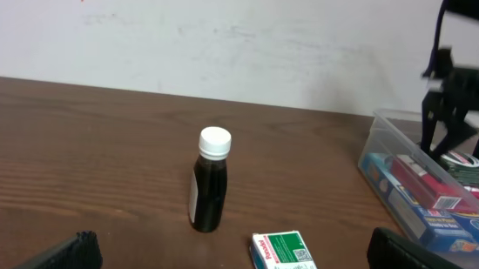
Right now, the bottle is 181 mm from the gripper tips.
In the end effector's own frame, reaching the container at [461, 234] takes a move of 264 mm right, 158 mm down and 168 mm forward.
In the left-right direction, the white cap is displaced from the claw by 11 mm left.
